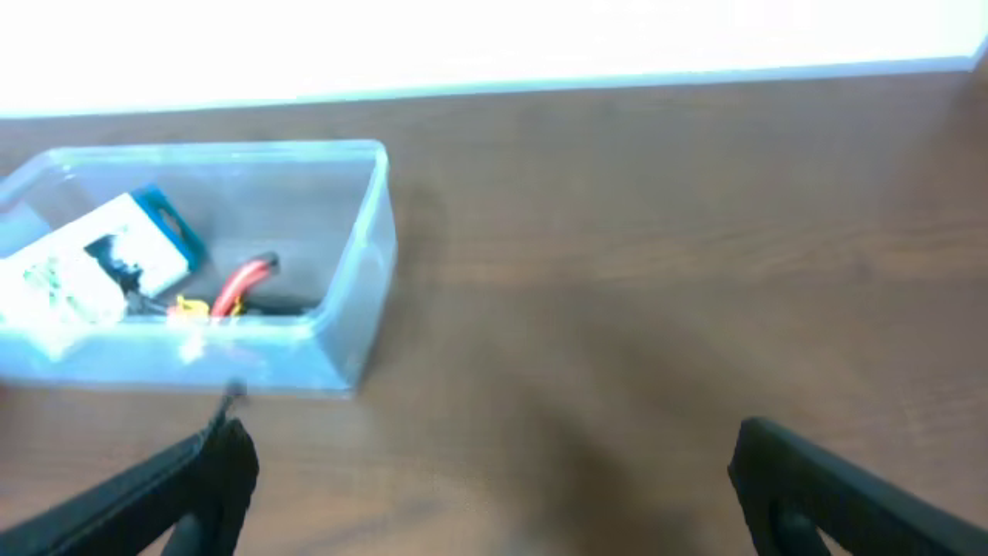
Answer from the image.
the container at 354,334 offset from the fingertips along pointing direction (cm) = 25
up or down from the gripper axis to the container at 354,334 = down
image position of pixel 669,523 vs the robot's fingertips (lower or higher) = lower
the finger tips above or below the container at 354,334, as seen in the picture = below
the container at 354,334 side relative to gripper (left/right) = left
